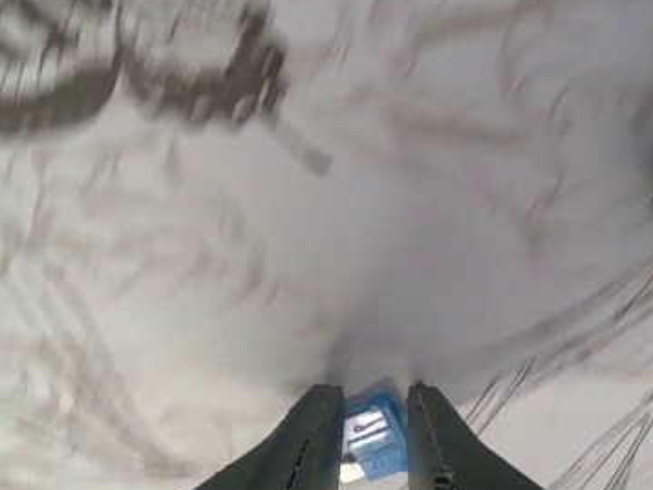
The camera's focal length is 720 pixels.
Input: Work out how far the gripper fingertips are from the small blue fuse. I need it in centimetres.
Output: 0.8 centimetres
